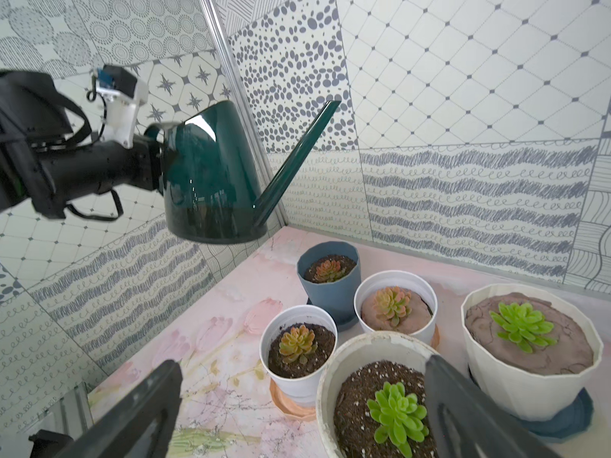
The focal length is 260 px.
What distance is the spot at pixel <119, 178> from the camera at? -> 0.329 meters
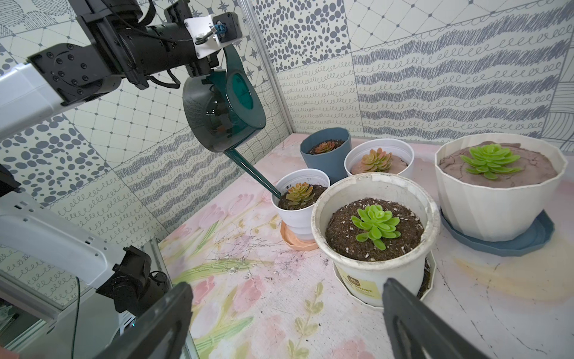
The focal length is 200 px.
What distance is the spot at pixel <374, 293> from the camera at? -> 0.283 meters
